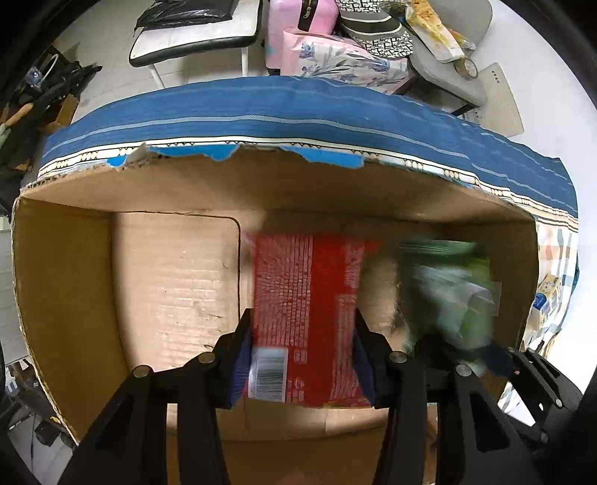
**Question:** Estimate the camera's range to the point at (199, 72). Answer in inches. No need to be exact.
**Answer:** 31 in

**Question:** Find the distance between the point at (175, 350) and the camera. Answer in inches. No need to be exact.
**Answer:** 7 in

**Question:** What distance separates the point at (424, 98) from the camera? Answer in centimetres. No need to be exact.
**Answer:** 86 cm

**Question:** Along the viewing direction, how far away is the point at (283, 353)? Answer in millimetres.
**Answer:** 94 mm

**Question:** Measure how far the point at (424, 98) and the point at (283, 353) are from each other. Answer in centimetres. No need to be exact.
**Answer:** 133 cm

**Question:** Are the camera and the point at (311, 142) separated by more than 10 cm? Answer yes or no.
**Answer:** yes

